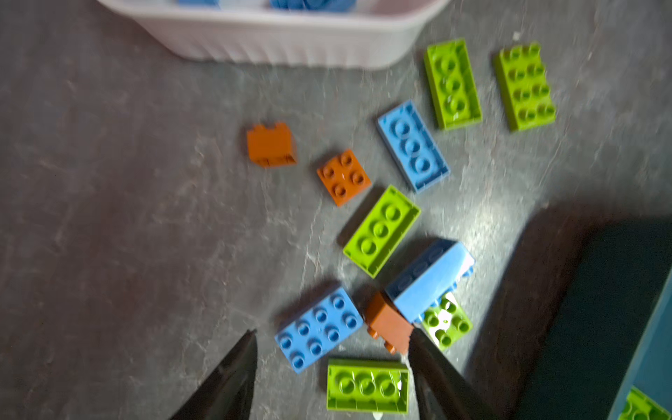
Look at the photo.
[request] Which way, up or down in the wrist camera picture, should the jaws move so they point straight at the orange lego located at (344, 177)? Reply in plain English.
[reply] Move up in the image.
[request] How far left/right, up/down and in/out from the fingertips is the green brick located at (367, 385), in centimeters? Reply in plain English.
[reply] 2.9 centimetres to the right, 12.0 centimetres down and 5.1 centimetres forward in the gripper frame.
[request] from the fingertips, is the blue brick located at (402, 128) under 40 centimetres away
[reply] Yes.
